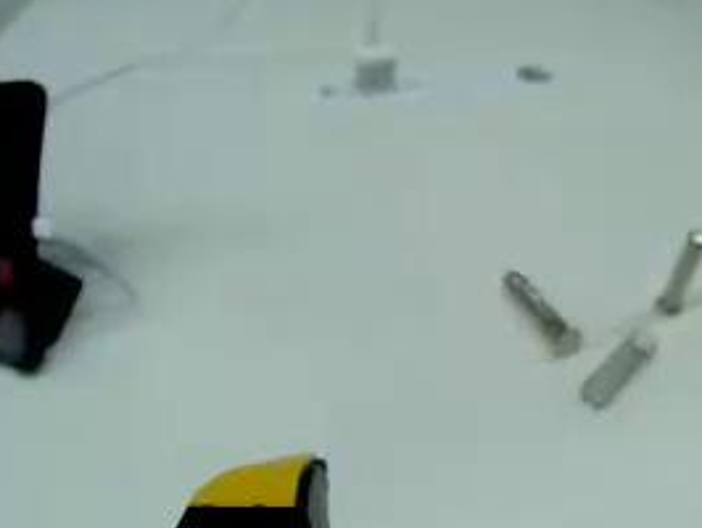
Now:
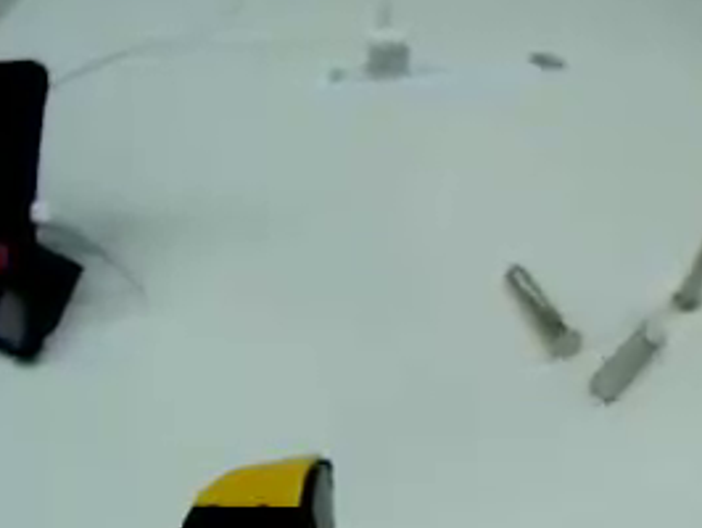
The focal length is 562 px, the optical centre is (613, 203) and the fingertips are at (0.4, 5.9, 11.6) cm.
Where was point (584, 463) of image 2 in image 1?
[578, 465]
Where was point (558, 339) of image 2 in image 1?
[560, 338]
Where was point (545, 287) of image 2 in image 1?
[543, 291]
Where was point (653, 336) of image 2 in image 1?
[642, 343]
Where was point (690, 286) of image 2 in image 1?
[672, 291]
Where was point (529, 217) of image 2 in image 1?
[516, 223]
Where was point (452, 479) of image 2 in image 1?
[447, 481]
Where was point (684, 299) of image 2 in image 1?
[668, 304]
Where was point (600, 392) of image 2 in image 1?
[591, 398]
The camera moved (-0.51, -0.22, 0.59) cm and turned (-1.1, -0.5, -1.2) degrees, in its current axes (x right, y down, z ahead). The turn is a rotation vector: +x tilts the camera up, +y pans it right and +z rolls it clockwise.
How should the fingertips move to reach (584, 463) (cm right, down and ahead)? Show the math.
In image 1: (578, 465)
Lens distortion: too large to triangulate
Depth: about 23.1 cm
Right of the camera: about -1.3 cm
Down from the camera: about 11.6 cm
From the fingertips = (right, down, depth) - fingertips = (-1.3, 11.6, 23.1) - (0.4, 5.9, 11.6) = (-1.7, 5.7, 11.5) cm
Would closing now pinch that exact spot? no
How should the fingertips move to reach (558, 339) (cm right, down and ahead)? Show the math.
In image 1: (560, 338)
Lens distortion: too large to triangulate
Depth: about 27.3 cm
Right of the camera: about -2.8 cm
Down from the camera: about 6.8 cm
From the fingertips = (right, down, depth) - fingertips = (-2.8, 6.8, 27.3) - (0.4, 5.9, 11.6) = (-3.2, 0.9, 15.7) cm
Would closing now pinch that exact spot? no
